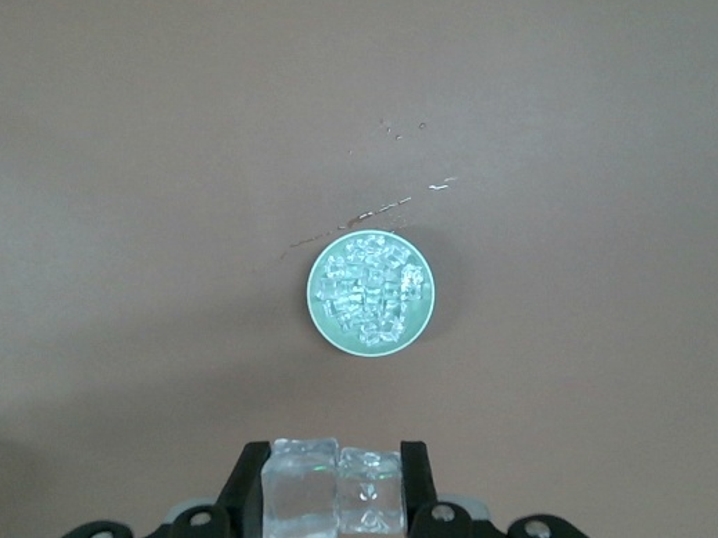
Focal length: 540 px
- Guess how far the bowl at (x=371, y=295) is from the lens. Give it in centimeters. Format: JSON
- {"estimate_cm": 58.8}
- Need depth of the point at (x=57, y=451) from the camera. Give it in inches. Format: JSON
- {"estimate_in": 25.5}
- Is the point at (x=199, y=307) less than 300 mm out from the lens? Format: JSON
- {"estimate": false}
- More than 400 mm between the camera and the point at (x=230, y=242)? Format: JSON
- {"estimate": true}
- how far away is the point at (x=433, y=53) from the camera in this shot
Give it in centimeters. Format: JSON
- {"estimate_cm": 59.0}
